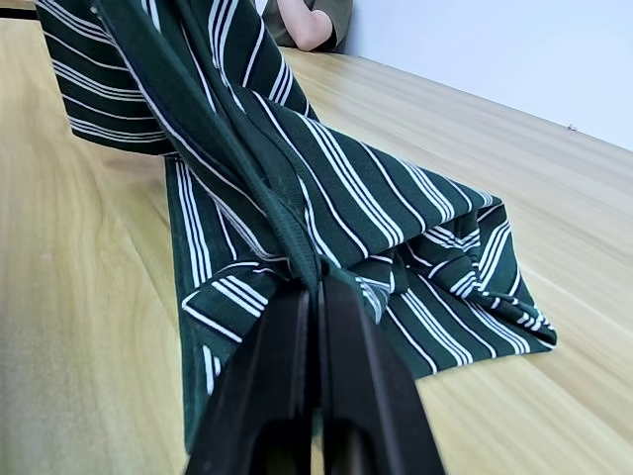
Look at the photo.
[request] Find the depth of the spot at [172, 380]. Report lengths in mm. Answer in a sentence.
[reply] The spot at [172, 380] lies at roughly 112 mm from the camera.
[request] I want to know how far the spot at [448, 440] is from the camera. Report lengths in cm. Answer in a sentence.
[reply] The spot at [448, 440] appears at a camera distance of 11.3 cm.
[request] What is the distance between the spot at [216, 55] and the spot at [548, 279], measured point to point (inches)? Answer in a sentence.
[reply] The distance separating the spot at [216, 55] and the spot at [548, 279] is roughly 9.1 in.
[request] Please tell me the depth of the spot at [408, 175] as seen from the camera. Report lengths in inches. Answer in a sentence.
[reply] Relative to the camera, the spot at [408, 175] sits at a depth of 6.0 in.
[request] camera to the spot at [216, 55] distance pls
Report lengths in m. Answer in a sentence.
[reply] The estimated depth of the spot at [216, 55] from the camera is 0.127 m.
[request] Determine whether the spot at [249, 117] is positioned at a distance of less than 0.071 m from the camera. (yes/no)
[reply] no
